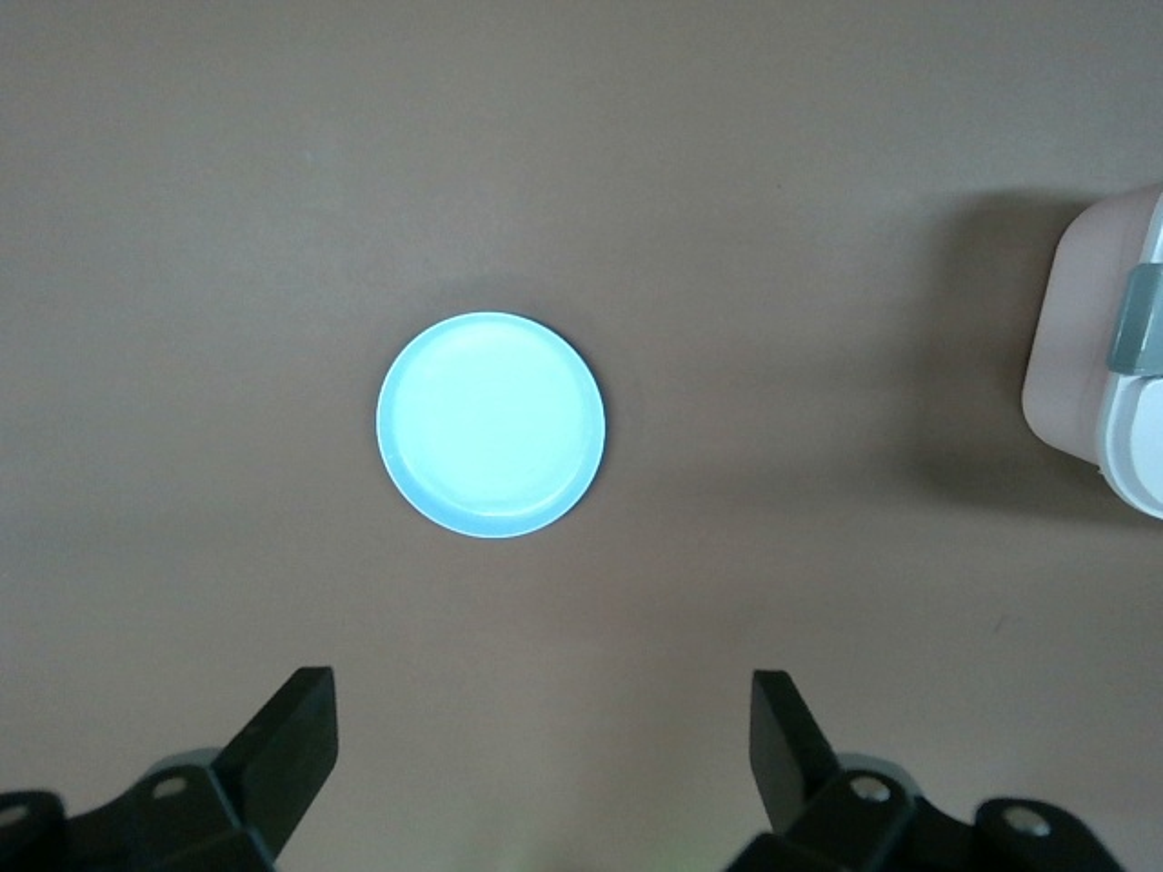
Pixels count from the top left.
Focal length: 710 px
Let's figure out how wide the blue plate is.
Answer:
approximately 7.5 inches
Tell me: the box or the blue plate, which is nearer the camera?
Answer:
the box
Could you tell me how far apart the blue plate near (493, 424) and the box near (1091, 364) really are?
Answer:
approximately 17.1 inches
